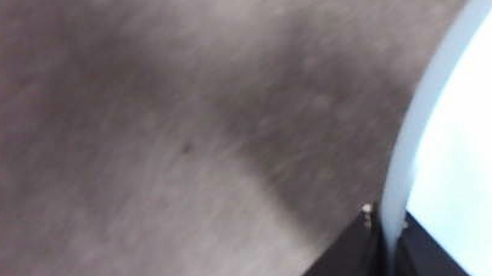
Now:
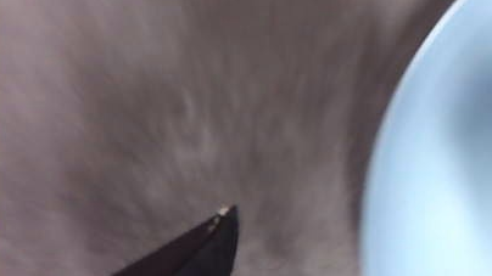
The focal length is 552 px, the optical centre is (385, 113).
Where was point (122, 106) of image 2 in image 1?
out of view
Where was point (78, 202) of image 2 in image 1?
out of view
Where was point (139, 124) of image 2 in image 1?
out of view
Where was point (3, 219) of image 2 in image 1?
out of view
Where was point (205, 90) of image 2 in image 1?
out of view
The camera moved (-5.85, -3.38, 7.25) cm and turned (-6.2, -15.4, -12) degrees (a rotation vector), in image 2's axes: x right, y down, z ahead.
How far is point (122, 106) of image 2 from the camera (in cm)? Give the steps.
Same point in image 1: out of view, so can't triangulate
Depth by eye ≈ 17.7 cm
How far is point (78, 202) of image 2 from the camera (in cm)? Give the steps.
Same point in image 1: out of view, so can't triangulate
Depth by eye ≈ 17.3 cm
